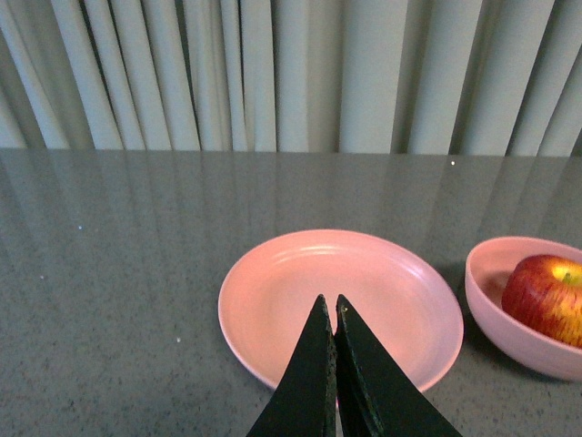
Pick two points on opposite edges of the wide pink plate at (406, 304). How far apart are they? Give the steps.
True size ~ 19.2 cm
Edges: (218, 308), (460, 311)
Apparent size = sqrt((460 - 218)**2 + (311 - 308)**2) = 242 px
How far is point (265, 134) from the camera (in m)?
0.646
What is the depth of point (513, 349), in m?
0.251
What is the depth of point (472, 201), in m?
0.524
